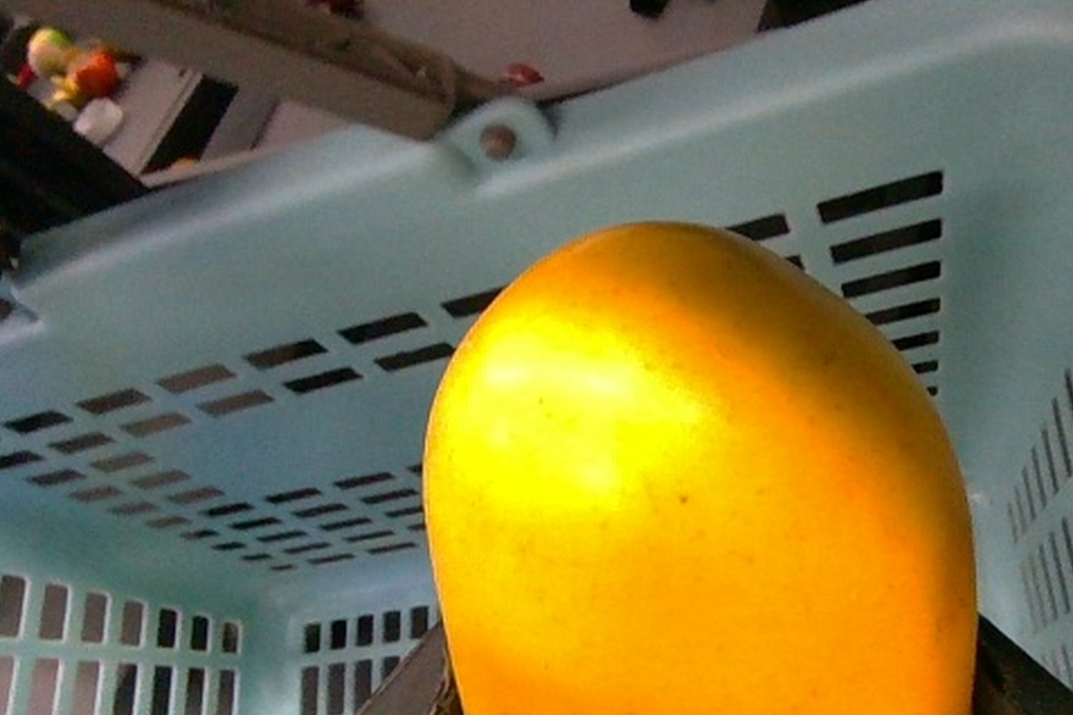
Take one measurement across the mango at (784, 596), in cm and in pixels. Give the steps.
True size ≈ 4.6 cm
Endpoints: (442, 605), (975, 592)
Apparent size = √((975 − 442)² + (605 − 592)²) = 533 px
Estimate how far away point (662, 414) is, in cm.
6.8
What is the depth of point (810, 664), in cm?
7.0
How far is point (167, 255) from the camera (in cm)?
19.0
